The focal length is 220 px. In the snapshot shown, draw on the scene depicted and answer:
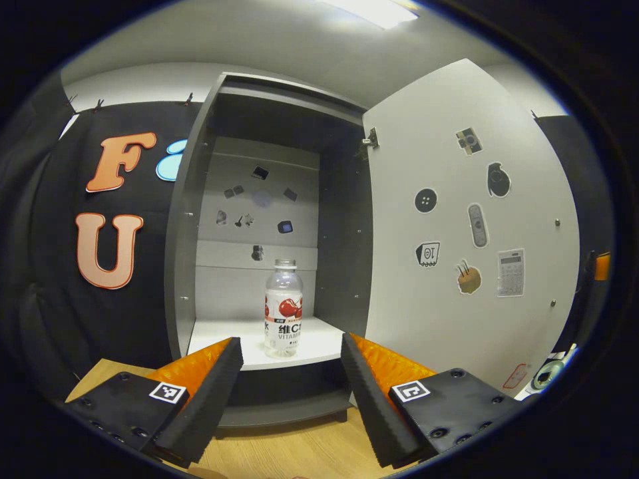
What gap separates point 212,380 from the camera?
76mm

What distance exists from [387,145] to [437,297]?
32.5 centimetres

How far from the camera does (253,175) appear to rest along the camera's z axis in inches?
22.78

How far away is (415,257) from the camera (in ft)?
1.005

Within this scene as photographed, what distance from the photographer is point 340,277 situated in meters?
0.501

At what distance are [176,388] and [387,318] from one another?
1.119 feet

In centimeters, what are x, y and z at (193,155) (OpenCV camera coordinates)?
(-18.1, -14.4, 25.0)

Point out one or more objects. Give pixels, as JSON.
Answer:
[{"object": "clear bottle", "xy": [283, 309]}, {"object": "white shelf", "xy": [242, 334]}, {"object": "grey cabinet", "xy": [185, 266]}]

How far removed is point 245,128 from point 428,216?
52.0 centimetres

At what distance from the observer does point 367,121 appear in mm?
428

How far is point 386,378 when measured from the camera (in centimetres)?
8.3

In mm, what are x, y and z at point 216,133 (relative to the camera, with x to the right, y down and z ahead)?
(-285, -355, 493)

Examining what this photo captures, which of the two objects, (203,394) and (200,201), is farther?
(200,201)

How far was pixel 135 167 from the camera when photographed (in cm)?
51.6

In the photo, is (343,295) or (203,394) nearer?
(203,394)

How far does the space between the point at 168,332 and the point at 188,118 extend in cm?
92.4

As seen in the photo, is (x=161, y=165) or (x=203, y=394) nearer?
(x=203, y=394)

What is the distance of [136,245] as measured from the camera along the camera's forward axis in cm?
49.7
